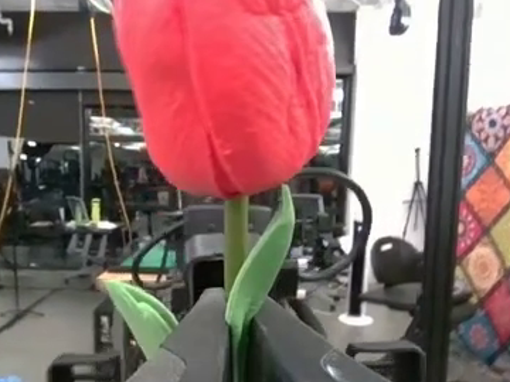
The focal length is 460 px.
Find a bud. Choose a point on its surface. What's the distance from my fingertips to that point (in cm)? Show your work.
Where the fingertips would meet: at (235, 313), depth ≈ 11.0 cm
Bud: at (223, 79), depth ≈ 8.1 cm
Ahead = object depth − fingertip depth = 8.1 − 11.0 = -2.9 cm
Right of the fingertips ≈ -0.5 cm
Down from the fingertips ≈ -4.6 cm
Total distance = √(ahead² + right² + down²) = √((-2.9)² + (-0.5)² + (-4.6)²) = 5.5 cm
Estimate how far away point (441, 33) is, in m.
0.650
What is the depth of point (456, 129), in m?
0.658
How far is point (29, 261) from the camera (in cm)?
487.7
